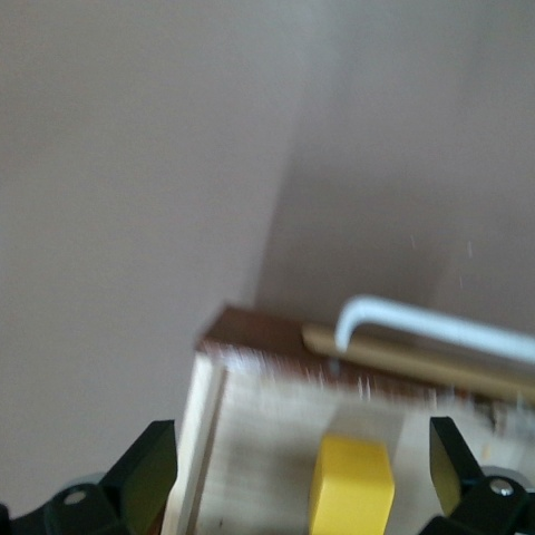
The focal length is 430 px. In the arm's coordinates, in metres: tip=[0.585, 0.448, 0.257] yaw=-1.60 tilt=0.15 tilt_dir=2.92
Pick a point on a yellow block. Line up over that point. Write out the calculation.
Yellow block: at (353, 482)
Spot straight below the gripper: (326, 260)
Error right in the picture ≈ 0.021 m
Error up in the picture ≈ -0.112 m
Picture right, in the arm's axes = (cos(yaw), sin(yaw)) = (cos(-1.60), sin(-1.60)) = (-0.029, -1.000)
Picture up, in the arm's axes = (-sin(yaw), cos(yaw)) = (1.000, -0.029)
Move = error right × picture right + error up × picture up = 0.021 × (-0.029, -1.000) + (-0.112) × (1.000, -0.029) = (-0.113, -0.018) m
New position = tip + move = (0.585, 0.448) + (-0.113, -0.018) = (0.472, 0.430) m
Distance to move = √((-0.113)² + (-0.018)²) = 0.114 m
Lined up to begin with (within 0.02 m)? 0.114 ≥ 0.02, so no
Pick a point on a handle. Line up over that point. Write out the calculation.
Handle: at (363, 309)
Spot straight below the gripper: (326, 260)
Error right in the picture ≈ 0.029 m
Error up in the picture ≈ 0.001 m
Picture right, in the arm's axes = (cos(yaw), sin(yaw)) = (cos(-1.60), sin(-1.60)) = (-0.029, -1.000)
Picture up, in the arm's axes = (-sin(yaw), cos(yaw)) = (1.000, -0.029)
Move = error right × picture right + error up × picture up = 0.029 × (-0.029, -1.000) + 0.001 × (1.000, -0.029) = (0.000, -0.029) m
New position = tip + move = (0.585, 0.448) + (0.000, -0.029) = (0.585, 0.419) m
Distance to move = √(0.000² + (-0.029)²) = 0.029 m
Lined up to begin with (within 0.02 m)? 0.029 ≥ 0.02, so no
